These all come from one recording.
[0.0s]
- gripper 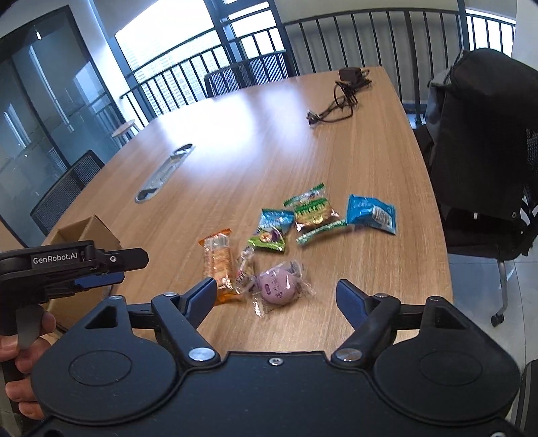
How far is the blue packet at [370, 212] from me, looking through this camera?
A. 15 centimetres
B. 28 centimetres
B.
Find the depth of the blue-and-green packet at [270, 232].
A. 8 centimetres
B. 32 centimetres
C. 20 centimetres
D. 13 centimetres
B.
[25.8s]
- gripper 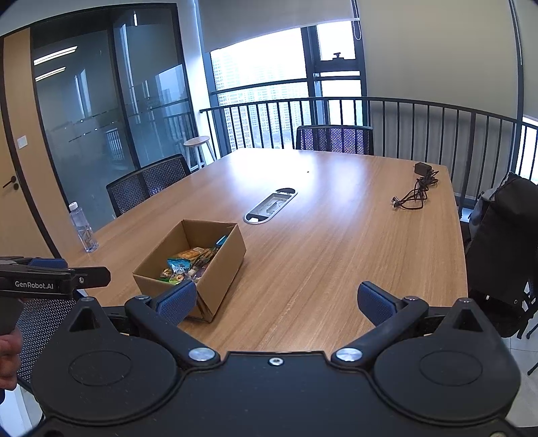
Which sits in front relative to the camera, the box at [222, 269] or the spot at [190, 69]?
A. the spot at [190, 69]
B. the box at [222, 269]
B.
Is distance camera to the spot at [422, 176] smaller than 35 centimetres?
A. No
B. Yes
A.
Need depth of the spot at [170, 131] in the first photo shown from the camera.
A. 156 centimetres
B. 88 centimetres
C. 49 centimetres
B.
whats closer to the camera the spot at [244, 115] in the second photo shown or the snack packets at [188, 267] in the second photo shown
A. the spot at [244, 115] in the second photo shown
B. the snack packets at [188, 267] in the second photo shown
B.
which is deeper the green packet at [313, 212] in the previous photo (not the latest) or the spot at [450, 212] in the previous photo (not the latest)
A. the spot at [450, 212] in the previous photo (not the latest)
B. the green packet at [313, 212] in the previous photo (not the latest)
A.
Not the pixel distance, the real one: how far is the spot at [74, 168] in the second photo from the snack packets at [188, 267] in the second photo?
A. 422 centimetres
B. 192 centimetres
B.
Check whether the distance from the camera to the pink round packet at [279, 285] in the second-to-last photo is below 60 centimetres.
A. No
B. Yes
B.
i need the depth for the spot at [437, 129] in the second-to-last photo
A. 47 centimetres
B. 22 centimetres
A.
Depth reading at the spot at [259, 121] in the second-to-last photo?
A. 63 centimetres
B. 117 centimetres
A.
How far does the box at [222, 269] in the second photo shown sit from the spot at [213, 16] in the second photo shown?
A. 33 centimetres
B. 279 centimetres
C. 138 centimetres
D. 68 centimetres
B.
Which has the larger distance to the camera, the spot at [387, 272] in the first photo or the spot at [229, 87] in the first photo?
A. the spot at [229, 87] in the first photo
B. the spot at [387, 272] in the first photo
A.
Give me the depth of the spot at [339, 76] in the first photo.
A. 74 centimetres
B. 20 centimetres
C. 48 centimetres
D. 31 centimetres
A.
